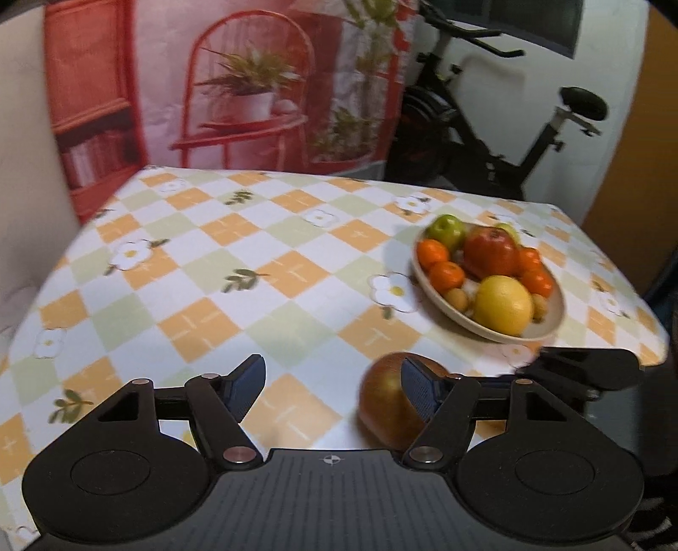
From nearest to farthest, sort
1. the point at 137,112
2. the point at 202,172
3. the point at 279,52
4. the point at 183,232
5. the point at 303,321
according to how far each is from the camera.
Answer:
the point at 303,321
the point at 183,232
the point at 202,172
the point at 137,112
the point at 279,52

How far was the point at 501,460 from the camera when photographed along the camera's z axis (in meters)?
0.053

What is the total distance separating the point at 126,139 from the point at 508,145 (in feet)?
4.940

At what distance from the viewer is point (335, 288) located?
30.8 centimetres

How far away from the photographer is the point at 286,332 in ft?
0.865

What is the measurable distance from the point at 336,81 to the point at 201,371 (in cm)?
102.2

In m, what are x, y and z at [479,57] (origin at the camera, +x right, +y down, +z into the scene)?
(0.703, -1.098, 1.103)

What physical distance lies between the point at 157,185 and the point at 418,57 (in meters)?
1.250

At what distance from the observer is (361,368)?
0.246 metres

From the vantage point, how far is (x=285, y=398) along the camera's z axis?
218 mm

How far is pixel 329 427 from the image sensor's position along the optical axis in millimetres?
206

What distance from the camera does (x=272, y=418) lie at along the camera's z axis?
0.206m

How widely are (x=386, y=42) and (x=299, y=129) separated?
0.508 meters

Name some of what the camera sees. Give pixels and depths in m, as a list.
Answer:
- printed backdrop [237,85]: 0.683 m
- bowl [555,316]: 0.288 m
- exercise bike [465,133]: 1.133 m

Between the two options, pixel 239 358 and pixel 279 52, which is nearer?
pixel 239 358

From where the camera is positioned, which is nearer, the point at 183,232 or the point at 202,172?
the point at 183,232

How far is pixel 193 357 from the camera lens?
0.762 feet

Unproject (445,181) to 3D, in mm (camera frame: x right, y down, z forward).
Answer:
(527, -494, 1363)
